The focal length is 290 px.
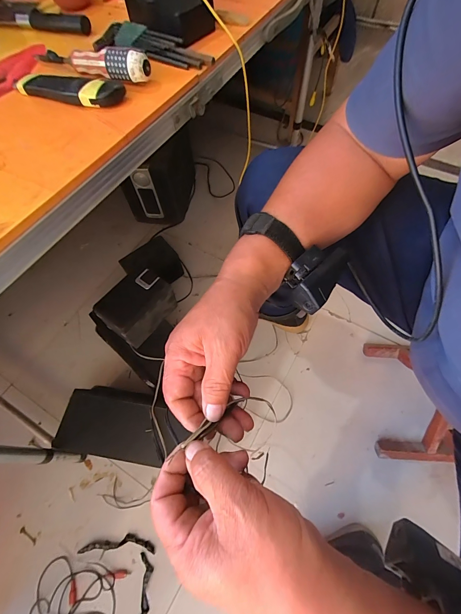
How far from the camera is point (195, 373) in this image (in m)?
0.248

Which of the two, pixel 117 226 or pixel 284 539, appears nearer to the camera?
pixel 284 539

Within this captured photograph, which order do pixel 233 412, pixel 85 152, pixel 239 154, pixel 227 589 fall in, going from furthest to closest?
pixel 239 154 > pixel 85 152 > pixel 233 412 > pixel 227 589

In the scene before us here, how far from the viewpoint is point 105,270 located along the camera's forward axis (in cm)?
93.9

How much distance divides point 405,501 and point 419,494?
0.033 meters

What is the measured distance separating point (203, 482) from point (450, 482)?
69.9cm

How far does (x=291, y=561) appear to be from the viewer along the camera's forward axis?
0.158 m

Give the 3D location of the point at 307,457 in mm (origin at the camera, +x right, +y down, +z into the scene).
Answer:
(175, 343, 648)

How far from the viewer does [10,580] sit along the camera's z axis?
21.72 inches

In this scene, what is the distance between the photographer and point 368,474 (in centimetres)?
63.6

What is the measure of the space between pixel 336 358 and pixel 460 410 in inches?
18.42

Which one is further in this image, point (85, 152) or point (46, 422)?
point (46, 422)

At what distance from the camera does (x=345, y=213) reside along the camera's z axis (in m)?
0.289

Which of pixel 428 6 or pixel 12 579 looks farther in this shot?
pixel 12 579

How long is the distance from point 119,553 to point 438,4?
2.813 feet

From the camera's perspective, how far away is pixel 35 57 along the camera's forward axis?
39.6 cm

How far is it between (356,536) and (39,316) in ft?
3.037

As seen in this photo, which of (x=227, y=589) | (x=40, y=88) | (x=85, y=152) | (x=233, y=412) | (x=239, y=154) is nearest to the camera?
(x=227, y=589)

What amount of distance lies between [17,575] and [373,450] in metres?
0.775

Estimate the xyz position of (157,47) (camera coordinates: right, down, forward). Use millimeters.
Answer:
(-103, -363, 399)

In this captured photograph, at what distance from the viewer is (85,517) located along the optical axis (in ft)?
1.948

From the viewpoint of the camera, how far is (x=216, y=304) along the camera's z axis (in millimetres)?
241

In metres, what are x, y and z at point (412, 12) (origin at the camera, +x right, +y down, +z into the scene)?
(0.122, -0.197, 0.191)
